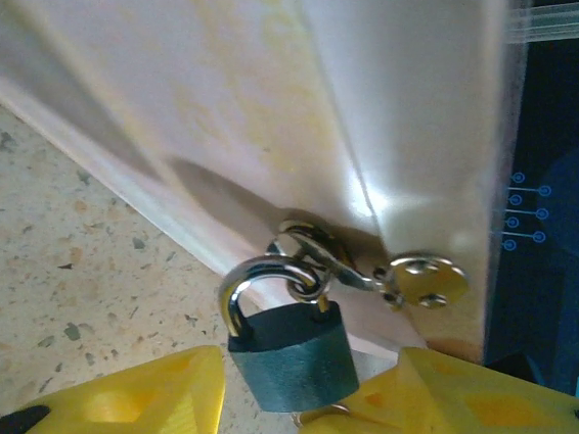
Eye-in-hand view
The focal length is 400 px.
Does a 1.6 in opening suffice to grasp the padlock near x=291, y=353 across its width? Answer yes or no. Yes.
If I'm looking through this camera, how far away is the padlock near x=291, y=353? 8.4 cm.
